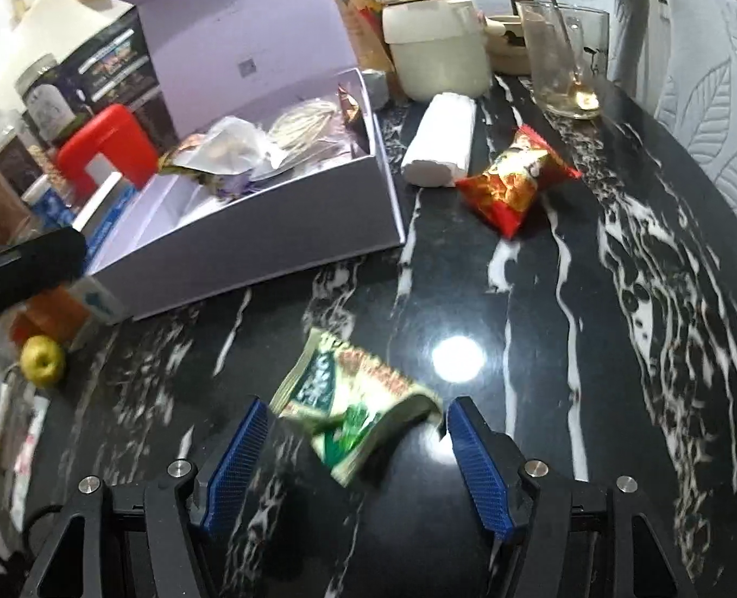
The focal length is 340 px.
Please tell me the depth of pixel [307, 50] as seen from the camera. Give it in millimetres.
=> ~271 millimetres
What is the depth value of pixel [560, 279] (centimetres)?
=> ~14.6 centimetres
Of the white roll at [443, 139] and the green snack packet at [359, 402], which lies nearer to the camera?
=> the green snack packet
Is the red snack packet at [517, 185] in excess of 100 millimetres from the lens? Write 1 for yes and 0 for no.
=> 1
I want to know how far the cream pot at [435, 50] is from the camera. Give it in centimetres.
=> ~23.9 centimetres
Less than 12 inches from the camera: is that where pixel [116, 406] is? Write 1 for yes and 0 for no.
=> 1
